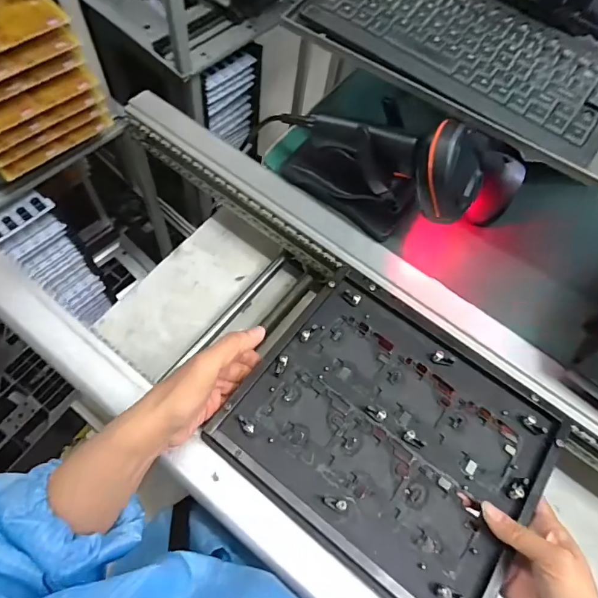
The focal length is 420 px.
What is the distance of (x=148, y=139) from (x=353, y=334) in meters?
0.385

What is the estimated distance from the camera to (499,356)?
1.504ft

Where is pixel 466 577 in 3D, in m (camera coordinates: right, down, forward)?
(0.136, 0.228, 0.346)

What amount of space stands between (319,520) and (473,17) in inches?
19.26

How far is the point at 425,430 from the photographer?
0.405 metres

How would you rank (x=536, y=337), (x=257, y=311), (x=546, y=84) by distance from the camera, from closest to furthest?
1. (x=546, y=84)
2. (x=536, y=337)
3. (x=257, y=311)

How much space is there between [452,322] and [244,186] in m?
0.292

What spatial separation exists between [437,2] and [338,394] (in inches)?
15.50

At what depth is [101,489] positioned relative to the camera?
29.9 cm

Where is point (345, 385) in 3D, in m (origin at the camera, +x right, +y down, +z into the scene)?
(0.045, 0.086, 0.416)

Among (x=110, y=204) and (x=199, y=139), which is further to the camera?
(x=110, y=204)

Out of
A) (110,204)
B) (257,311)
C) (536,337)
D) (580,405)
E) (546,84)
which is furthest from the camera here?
(110,204)

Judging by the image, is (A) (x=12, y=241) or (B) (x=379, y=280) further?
(A) (x=12, y=241)

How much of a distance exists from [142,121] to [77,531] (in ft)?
1.566

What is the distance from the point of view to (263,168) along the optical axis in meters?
0.525

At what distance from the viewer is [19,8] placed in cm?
40.7

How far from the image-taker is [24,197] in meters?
0.545

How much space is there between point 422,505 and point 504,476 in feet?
0.270

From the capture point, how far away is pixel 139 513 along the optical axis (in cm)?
34.5

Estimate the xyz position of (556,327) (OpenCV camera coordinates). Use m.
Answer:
(0.280, 0.032, 0.479)

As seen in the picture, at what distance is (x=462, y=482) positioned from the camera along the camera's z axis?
384mm

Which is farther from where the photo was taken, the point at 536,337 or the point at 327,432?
the point at 536,337

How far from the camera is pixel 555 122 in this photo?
1.245 feet
